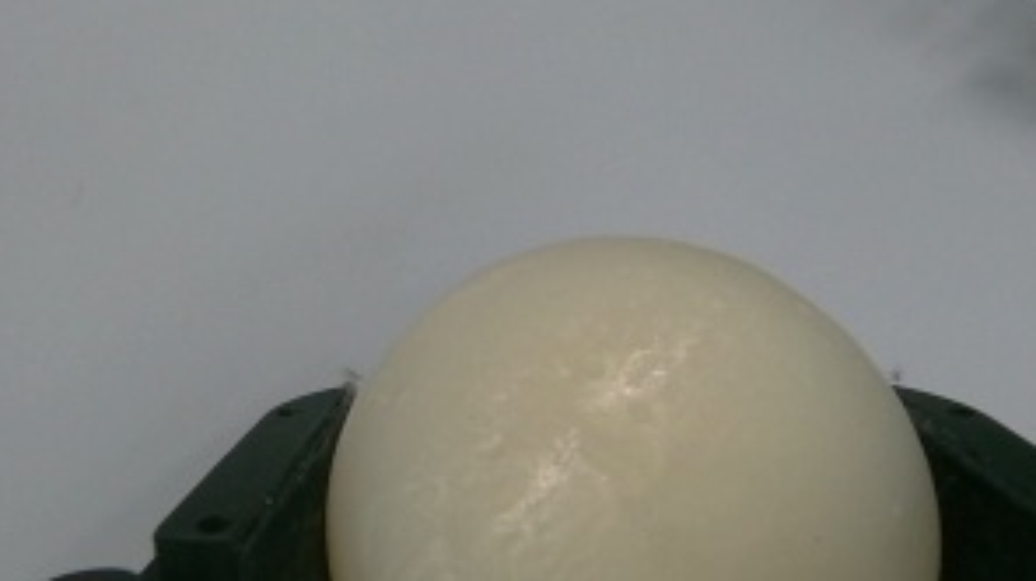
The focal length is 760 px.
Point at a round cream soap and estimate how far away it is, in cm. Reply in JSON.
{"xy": [631, 523], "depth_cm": 6.8}
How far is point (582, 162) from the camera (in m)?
0.21
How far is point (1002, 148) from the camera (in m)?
0.22
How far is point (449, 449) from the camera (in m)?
0.07
